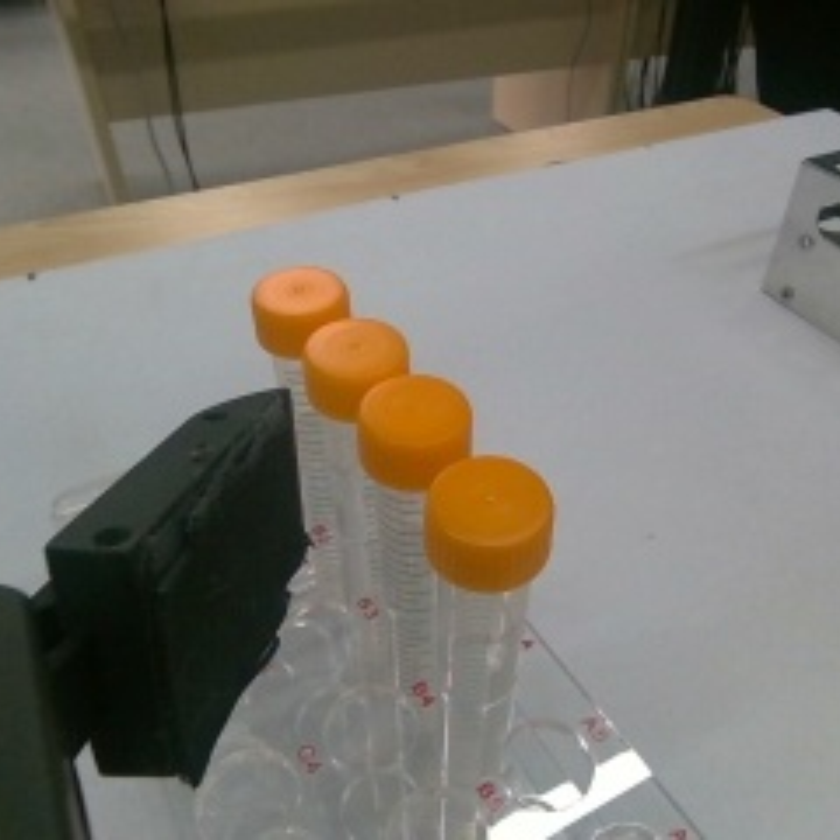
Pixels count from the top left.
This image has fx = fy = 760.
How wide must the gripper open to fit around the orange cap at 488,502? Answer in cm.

It measures about 1.9 cm.

